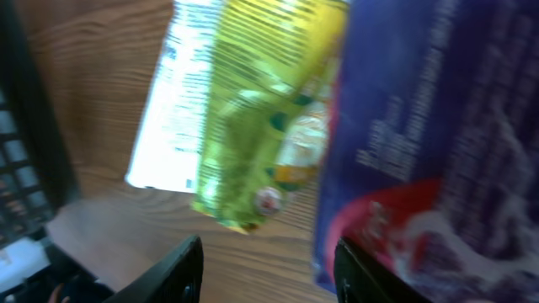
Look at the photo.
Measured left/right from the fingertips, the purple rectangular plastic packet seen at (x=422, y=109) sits 38 millimetres right.
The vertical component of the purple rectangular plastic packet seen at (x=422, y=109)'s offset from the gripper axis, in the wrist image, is 53 millimetres up.
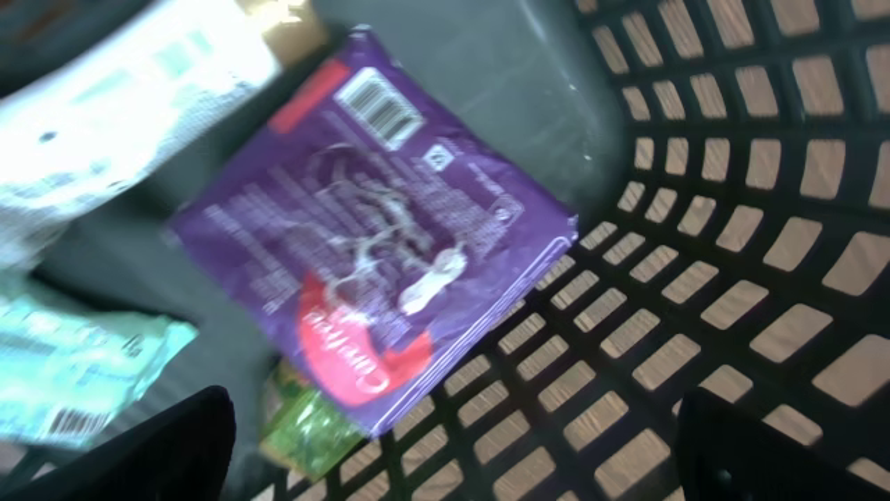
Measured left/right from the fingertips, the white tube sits 126 millimetres left.
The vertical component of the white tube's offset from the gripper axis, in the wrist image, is 51 millimetres up.
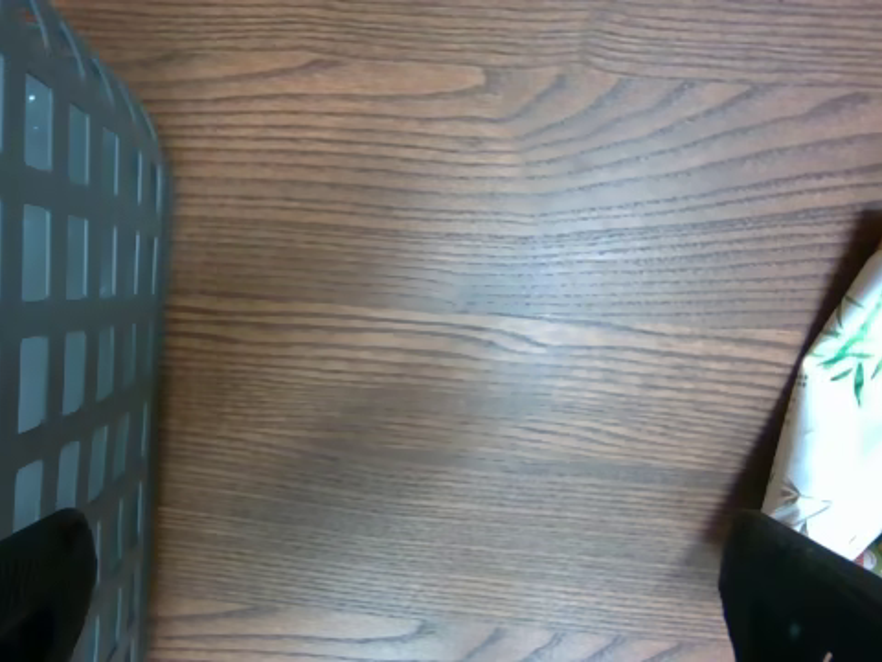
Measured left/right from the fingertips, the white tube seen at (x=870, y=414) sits 212 millimetres right.
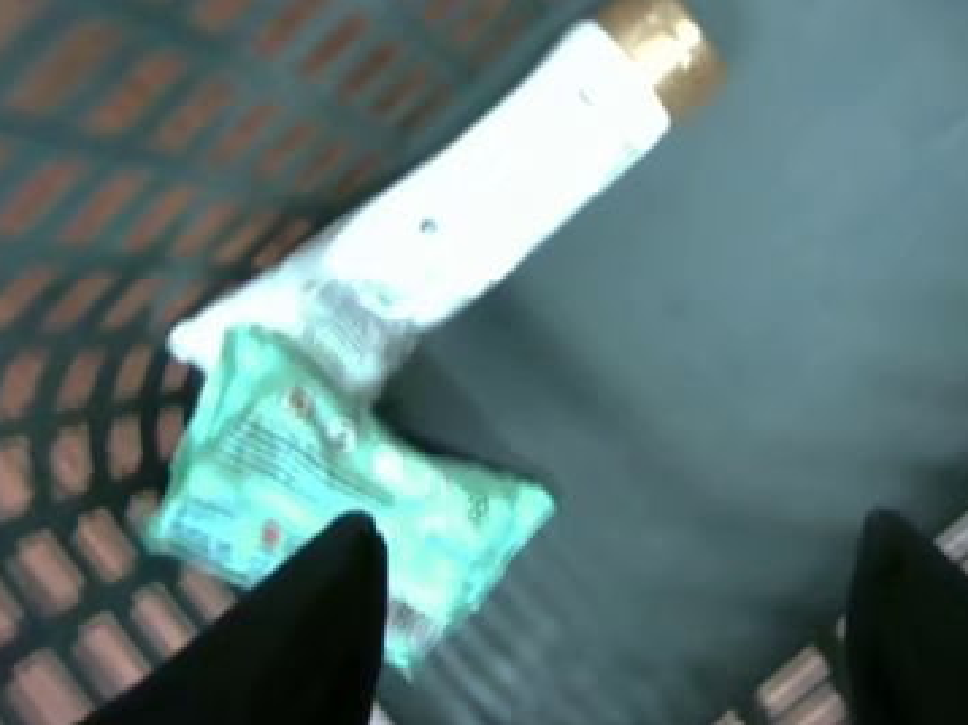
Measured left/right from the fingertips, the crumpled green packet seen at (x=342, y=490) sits 88 millimetres left.
